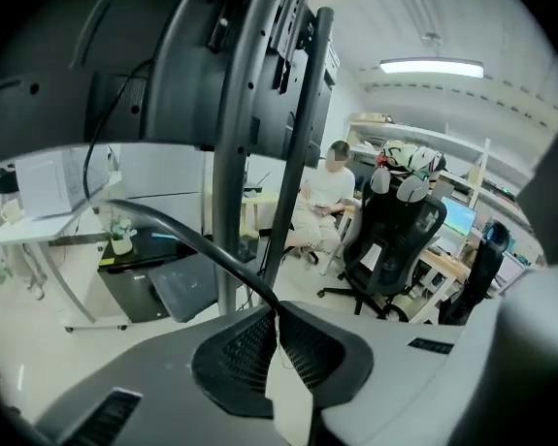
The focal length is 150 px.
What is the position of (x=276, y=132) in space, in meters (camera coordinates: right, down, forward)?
(-0.008, -0.251, 0.369)

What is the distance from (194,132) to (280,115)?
0.250 metres

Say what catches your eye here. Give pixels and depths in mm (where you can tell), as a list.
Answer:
- low cart (154, 277): 369 mm
- black cable (179, 229)
- white table (38, 229)

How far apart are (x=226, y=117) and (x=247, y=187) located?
2.987 ft

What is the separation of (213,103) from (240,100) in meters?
0.097

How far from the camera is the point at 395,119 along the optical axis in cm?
218.1

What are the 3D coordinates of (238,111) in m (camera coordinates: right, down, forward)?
(-0.055, -0.153, 0.169)

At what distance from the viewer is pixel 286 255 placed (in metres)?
1.722

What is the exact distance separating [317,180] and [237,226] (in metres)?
1.334

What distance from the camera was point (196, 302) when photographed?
1.120 ft

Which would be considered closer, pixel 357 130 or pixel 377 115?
pixel 377 115

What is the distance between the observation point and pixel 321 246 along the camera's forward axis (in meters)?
1.257

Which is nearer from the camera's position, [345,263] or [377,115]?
[345,263]

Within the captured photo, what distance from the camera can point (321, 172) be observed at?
1419 millimetres

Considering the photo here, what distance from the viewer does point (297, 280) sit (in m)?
1.379

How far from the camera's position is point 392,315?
0.847 meters

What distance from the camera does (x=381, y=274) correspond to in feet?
2.651

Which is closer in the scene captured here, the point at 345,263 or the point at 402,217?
the point at 402,217
